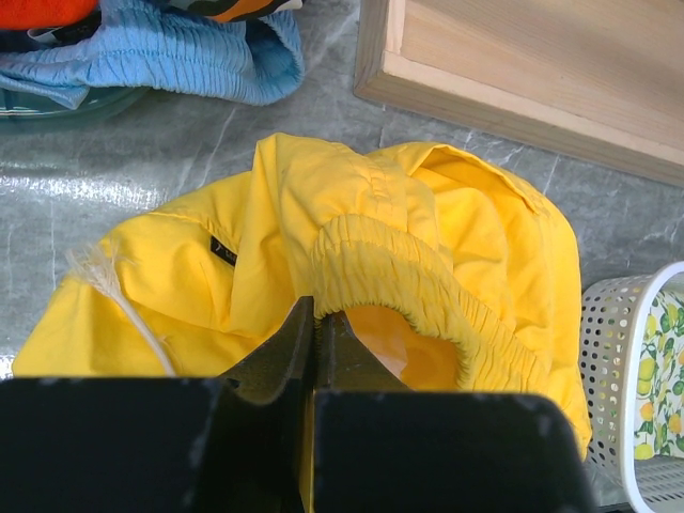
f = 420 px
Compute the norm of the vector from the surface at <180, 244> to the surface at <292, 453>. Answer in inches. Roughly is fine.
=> 8 inches
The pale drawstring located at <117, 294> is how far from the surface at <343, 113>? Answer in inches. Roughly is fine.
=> 8 inches
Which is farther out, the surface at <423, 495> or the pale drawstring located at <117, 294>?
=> the pale drawstring located at <117, 294>
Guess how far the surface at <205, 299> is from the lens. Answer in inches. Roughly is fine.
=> 10 inches
